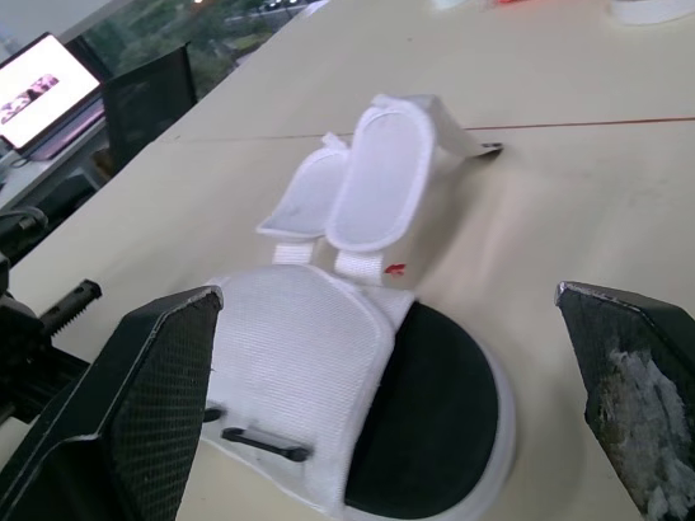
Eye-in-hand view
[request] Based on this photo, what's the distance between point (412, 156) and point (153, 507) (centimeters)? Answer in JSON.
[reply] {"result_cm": 20.6}
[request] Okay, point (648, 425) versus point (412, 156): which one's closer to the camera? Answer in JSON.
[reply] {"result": "point (648, 425)"}
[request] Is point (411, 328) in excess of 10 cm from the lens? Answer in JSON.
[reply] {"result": true}
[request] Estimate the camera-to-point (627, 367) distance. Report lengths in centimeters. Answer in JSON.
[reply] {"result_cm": 7.5}
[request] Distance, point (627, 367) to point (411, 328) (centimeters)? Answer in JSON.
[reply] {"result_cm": 16.2}
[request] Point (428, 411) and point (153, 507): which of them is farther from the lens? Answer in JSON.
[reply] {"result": "point (428, 411)"}
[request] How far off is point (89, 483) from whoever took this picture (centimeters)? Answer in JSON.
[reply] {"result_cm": 5.8}
